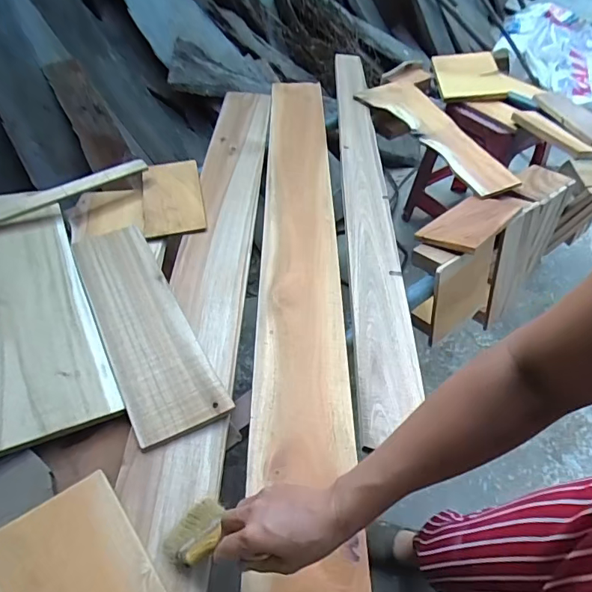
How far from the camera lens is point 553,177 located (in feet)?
3.71

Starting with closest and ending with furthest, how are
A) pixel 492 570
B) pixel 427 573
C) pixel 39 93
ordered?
pixel 492 570
pixel 427 573
pixel 39 93

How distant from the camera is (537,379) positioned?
324 millimetres

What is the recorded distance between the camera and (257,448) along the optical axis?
0.68 m

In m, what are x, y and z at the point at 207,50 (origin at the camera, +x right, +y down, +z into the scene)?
(-0.331, -0.917, 1.702)

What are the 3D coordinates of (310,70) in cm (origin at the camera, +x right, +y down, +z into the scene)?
(6.0, -96.5, 196.1)

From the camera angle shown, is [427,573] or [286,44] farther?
[286,44]

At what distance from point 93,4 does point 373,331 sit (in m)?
1.59

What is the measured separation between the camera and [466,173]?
3.617 ft

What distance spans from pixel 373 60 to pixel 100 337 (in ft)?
6.18

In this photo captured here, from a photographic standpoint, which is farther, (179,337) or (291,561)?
(179,337)

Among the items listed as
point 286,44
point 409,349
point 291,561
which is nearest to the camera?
point 291,561

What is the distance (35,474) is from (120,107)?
3.947 ft

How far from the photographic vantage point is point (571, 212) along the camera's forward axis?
1.19 metres

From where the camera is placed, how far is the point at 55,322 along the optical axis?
79.2 cm

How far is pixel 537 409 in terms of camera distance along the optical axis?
13.29 inches

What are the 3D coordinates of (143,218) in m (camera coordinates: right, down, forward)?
(-0.341, -0.173, 1.005)

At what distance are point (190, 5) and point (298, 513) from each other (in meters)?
1.84

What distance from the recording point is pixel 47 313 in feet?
2.64

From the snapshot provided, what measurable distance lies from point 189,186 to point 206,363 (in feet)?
1.71

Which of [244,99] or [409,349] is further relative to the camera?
[244,99]

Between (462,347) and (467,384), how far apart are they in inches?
45.77

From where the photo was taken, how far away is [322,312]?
2.843ft
